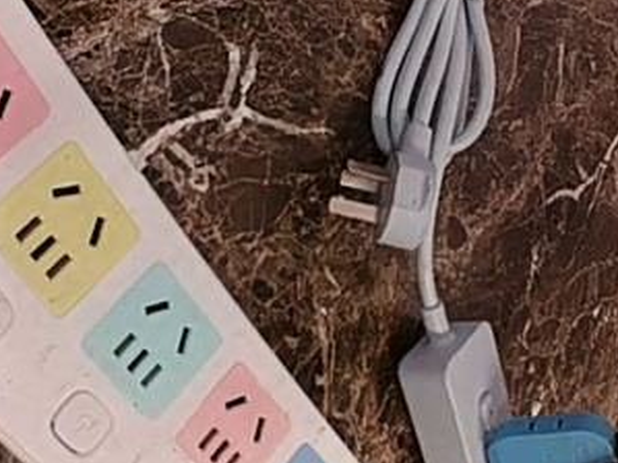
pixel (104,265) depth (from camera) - 18.3 centimeters
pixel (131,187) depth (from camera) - 18.8 centimeters
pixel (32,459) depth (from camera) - 16.8 centimeters
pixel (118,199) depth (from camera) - 18.6 centimeters
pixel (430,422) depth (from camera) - 29.9 centimeters
